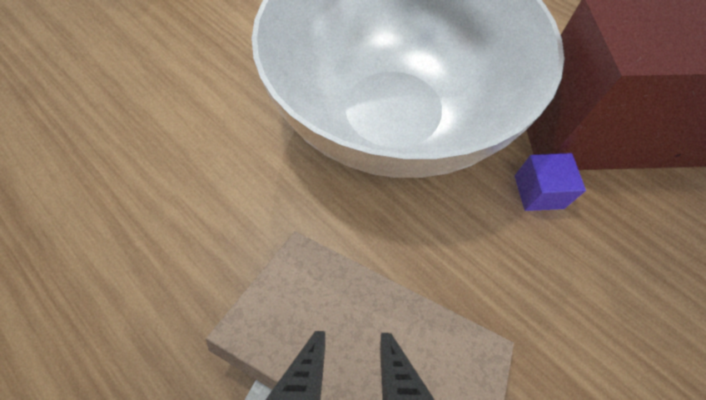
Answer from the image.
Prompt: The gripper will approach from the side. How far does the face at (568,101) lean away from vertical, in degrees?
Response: 0°.

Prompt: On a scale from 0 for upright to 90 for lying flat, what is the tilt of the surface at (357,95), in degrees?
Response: 90°.

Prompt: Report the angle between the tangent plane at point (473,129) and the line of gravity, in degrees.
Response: 51°.

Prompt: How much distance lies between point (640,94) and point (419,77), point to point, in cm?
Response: 15.5 cm.

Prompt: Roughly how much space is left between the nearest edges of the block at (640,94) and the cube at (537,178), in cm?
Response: 0.3 cm.

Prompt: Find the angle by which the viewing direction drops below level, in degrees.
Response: 63°.

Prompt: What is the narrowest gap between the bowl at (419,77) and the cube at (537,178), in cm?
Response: 2.3 cm.

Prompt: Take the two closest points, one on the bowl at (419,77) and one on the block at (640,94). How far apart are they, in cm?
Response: 0.7 cm.

